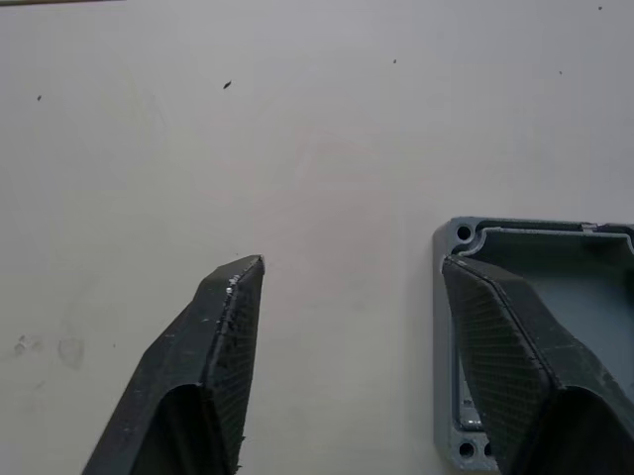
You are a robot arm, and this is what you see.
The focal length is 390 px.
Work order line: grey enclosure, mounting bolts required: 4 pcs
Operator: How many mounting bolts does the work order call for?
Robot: The work order calls for 4 pcs.
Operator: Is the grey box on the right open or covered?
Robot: It's open, with its inside visible.
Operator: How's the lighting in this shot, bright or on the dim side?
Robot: Somewhat dim, soft light
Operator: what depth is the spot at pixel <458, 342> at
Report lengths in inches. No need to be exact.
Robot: 4
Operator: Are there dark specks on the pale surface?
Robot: Yes, a few
